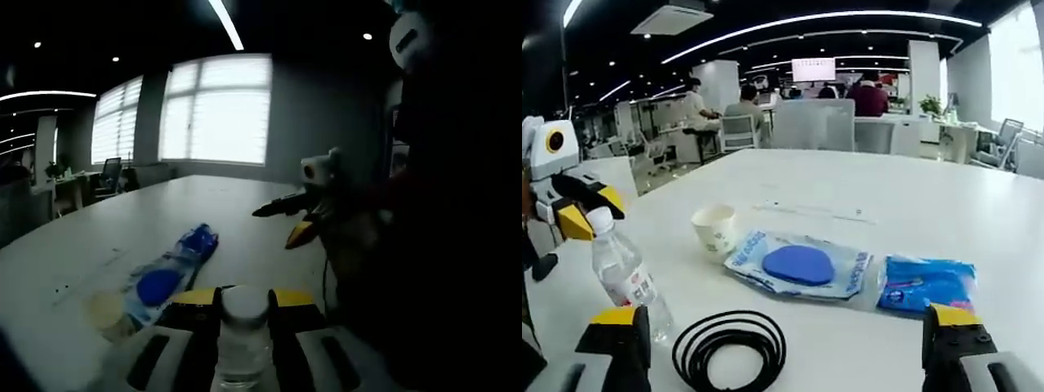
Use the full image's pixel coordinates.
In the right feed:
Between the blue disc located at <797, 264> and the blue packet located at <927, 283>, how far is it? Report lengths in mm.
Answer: 196 mm
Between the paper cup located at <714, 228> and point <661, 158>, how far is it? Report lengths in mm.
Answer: 4698 mm
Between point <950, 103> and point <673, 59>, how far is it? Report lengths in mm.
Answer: 6571 mm
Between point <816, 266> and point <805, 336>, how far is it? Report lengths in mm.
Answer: 120 mm
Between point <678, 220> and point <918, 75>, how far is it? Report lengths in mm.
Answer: 5565 mm
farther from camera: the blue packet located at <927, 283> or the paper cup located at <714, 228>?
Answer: The paper cup
